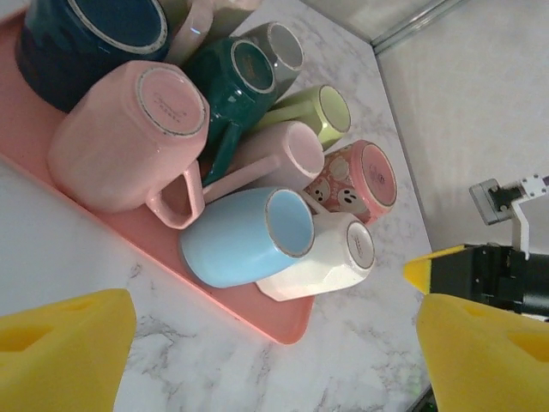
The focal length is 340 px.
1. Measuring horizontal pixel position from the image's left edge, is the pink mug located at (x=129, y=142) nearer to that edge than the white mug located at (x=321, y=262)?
yes
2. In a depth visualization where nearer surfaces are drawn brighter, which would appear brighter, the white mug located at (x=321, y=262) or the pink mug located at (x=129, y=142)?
the pink mug
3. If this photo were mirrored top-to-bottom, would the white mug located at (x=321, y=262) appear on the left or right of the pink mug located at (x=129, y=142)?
right
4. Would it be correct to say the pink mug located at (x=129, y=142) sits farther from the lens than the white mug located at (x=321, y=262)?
no
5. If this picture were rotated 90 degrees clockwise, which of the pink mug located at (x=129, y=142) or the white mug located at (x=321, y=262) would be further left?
the white mug
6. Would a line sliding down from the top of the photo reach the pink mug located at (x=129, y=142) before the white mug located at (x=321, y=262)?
yes
